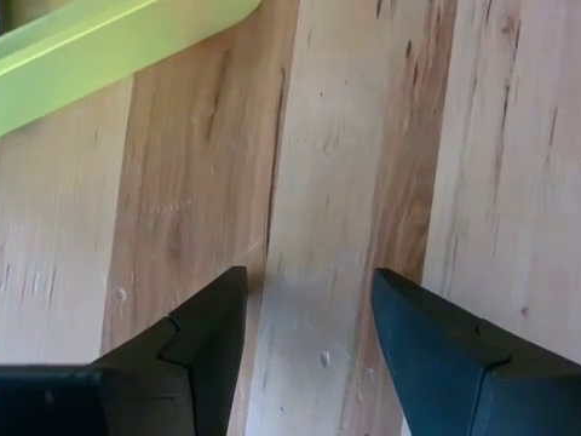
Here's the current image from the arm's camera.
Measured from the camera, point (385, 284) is 9.7 centimetres away.
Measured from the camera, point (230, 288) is 9.0 centimetres away.
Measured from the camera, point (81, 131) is 10.8 centimetres away.
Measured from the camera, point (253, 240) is 10.9 centimetres away.
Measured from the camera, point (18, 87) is 9.5 centimetres away.
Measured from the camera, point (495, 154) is 11.1 centimetres away.
